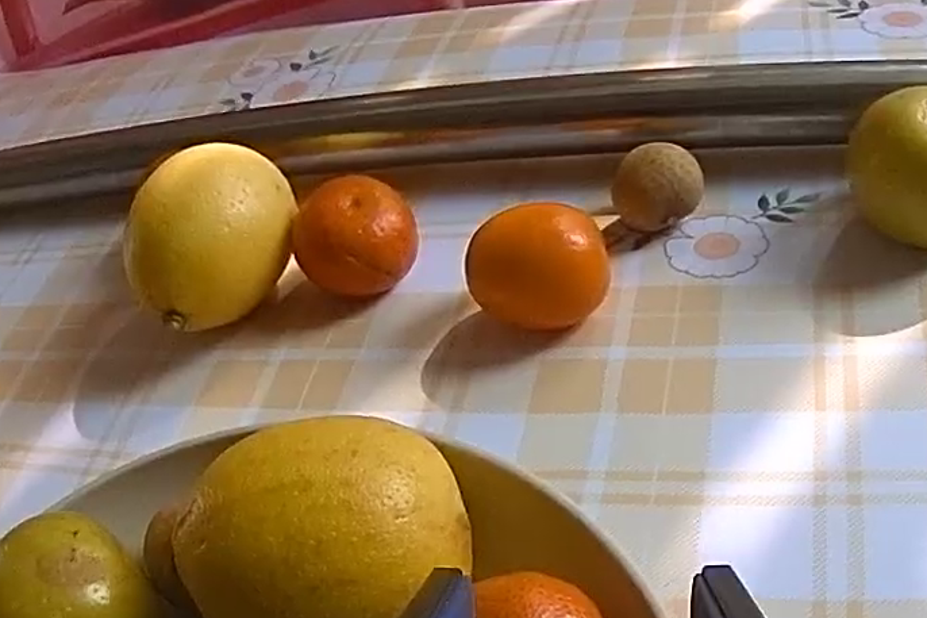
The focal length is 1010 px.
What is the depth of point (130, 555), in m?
0.207
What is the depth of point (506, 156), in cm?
34.1
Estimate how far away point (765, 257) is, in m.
0.296
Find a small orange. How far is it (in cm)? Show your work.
Location: (354, 241)
Edge pixels: (292, 236), (416, 236)
Apparent span = 416 - 292 = 124 px
Physical span: about 3.8 cm
Depth = focal length * physical span / apparent span = 1010 * 3.8 / 124 = 31.0 cm
